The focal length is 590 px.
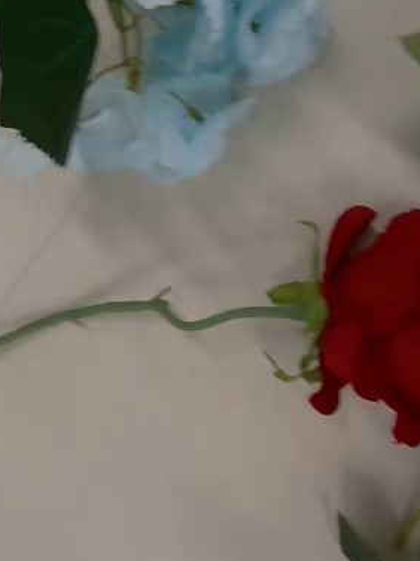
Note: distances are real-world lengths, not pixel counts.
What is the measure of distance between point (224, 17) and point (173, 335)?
16.4 centimetres

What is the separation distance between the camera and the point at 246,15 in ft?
0.644

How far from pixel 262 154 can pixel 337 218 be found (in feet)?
0.143

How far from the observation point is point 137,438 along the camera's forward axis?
0.330m

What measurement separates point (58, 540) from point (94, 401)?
0.113m

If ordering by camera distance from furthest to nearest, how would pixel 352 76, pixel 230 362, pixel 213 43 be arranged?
pixel 230 362 > pixel 352 76 > pixel 213 43

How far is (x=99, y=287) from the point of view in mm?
311

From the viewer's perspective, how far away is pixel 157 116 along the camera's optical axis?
0.217 m

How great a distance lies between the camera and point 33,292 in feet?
1.071

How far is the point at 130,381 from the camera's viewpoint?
0.321 metres

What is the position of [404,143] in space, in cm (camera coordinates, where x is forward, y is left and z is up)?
(24.5, -7.9, 5.6)

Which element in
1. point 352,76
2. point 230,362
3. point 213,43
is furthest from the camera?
point 230,362

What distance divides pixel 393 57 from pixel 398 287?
99 mm

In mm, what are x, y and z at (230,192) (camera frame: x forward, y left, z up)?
(274, -9, 41)

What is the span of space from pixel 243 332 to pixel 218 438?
63 mm

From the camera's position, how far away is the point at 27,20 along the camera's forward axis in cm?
14.8

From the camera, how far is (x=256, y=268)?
280mm

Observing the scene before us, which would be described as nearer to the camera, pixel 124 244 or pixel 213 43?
pixel 213 43

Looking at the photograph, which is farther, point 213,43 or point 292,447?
point 292,447

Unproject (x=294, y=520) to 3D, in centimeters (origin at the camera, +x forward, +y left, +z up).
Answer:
(31.2, -4.4, -12.6)

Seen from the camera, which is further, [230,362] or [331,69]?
[230,362]

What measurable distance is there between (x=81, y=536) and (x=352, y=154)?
0.926 ft

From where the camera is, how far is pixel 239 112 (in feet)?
0.766
